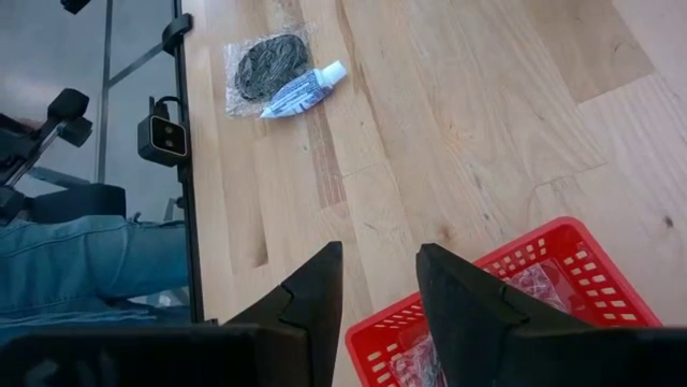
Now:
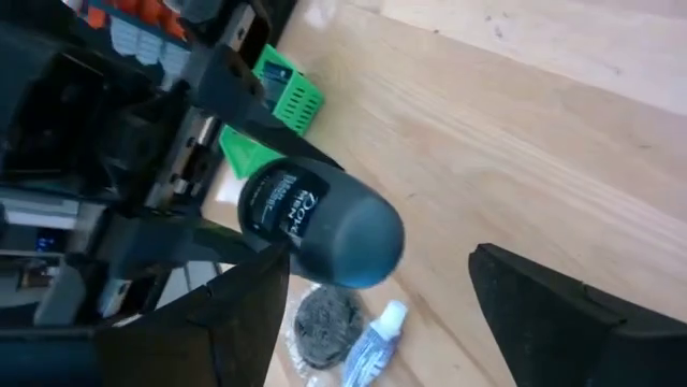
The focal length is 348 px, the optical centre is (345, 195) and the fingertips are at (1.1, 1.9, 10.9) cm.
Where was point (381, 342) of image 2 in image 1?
[315, 86]
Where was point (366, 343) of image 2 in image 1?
[303, 81]
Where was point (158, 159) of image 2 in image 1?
out of view
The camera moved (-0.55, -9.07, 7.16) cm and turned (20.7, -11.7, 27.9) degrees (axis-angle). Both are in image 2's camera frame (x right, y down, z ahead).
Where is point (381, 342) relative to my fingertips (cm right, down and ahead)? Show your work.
In image 1: (315, 86)
Lens distortion: small
Without the rotation = (315, 86) rotated by (-20.7, 11.7, -27.9) degrees = (368, 220)
Parallax in y = 220 − 342 = -122 px
Pixels from centre = 220 − 195 = 25 px
Depth = (focal length × move down − pixels from centre × move ahead) ÷ parallax = (348 × (-9.07) − 25 × 7.16) ÷ (-122) = (-3156.36 − 179) ÷ (-122) = -3335.36 ÷ (-122) = 27.3 cm
Right of the camera = (x − centre x) × depth ÷ focal length = (381 − 345) × 27.3 ÷ 348 = 2.8 cm
Down from the camera = (y − centre y) × depth ÷ focal length = (342 − 195) × 27.3 ÷ 348 = 11.5 cm
Offset = (right, down, depth) − fingertips = (2.8, 11.5, 27.3) − (1.1, 1.9, 10.9) = (1.7, 9.6, 16.4) cm
Would the fingertips close on that exact spot? no
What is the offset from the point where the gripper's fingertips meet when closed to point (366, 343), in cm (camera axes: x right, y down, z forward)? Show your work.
In image 1: (303, 81)
Lens distortion: small
Without the rotation = (303, 81) rotated by (-20.7, 11.7, -27.9) degrees = (356, 221)
Parallax in y = 221 − 343 = -122 px
Pixels from centre = 221 − 195 = 26 px
Depth = (focal length × move down − pixels from centre × move ahead) ÷ parallax = (348 × (-9.07) − 26 × 7.16) ÷ (-122) = (-3156.36 − 186.16) ÷ (-122) = -3342.52 ÷ (-122) = 27.4 cm
Right of the camera = (x − centre x) × depth ÷ focal length = (366 − 345) × 27.4 ÷ 348 = 1.7 cm
Down from the camera = (y − centre y) × depth ÷ focal length = (343 − 195) × 27.4 ÷ 348 = 11.7 cm
Offset = (right, down, depth) − fingertips = (1.7, 11.7, 27.4) − (1.1, 1.9, 10.9) = (0.6, 9.8, 16.5) cm
Would the fingertips close on that exact spot? no
